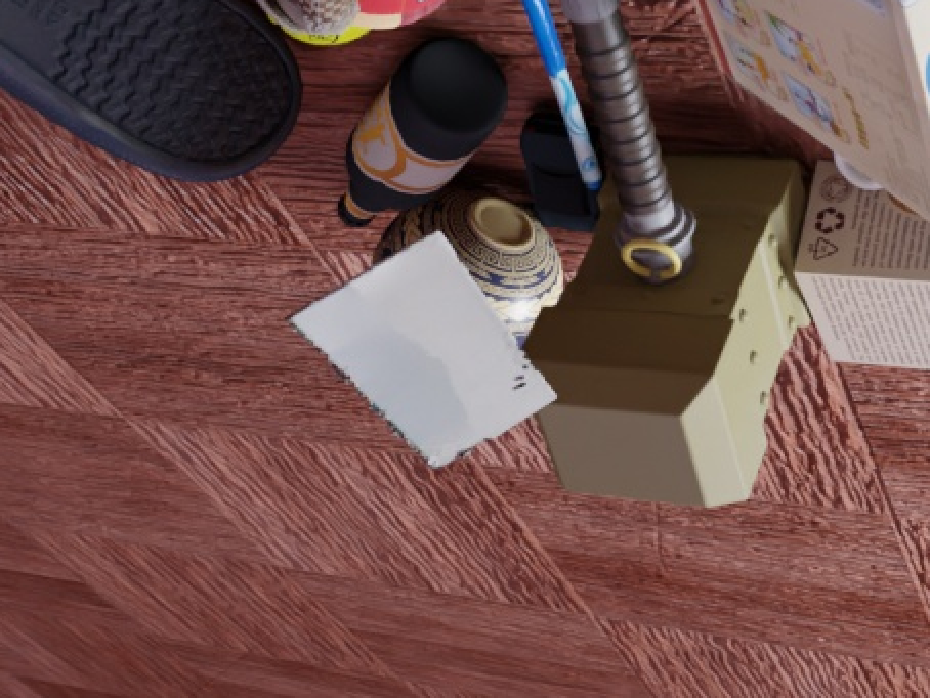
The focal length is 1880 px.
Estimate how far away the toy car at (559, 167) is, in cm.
103.9
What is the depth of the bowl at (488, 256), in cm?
107.6
